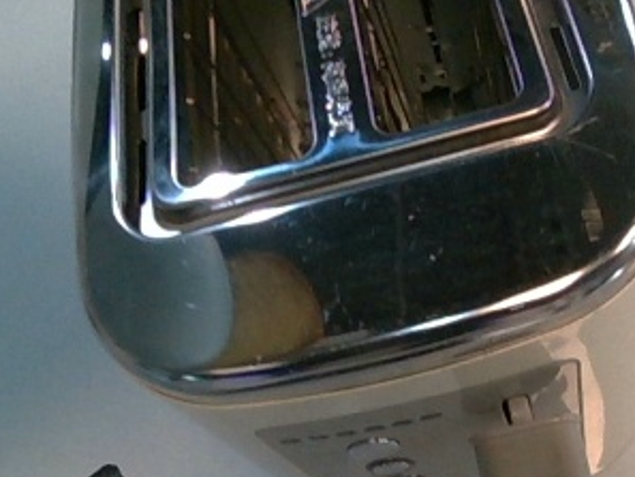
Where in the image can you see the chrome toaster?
(366, 214)

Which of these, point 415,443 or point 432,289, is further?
point 415,443

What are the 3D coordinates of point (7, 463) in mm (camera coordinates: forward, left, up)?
(423, 150, -110)

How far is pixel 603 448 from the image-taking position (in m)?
0.337

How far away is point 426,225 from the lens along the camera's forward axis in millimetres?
194

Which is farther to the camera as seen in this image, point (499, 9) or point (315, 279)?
point (499, 9)

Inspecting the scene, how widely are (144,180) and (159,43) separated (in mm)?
49

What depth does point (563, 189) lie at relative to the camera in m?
0.189

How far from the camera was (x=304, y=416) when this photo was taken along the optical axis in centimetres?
21.0

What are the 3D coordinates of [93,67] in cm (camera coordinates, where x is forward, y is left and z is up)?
(26.2, 6.5, 4.9)

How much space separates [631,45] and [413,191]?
2.57 inches

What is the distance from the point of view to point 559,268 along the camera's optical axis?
18.0 centimetres

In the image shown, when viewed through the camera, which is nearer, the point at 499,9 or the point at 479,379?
the point at 479,379

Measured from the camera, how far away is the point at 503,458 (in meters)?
0.216

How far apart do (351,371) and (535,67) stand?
0.290ft

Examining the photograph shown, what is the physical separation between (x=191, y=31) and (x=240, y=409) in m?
0.125

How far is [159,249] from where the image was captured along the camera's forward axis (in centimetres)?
21.6

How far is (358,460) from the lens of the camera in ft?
0.819
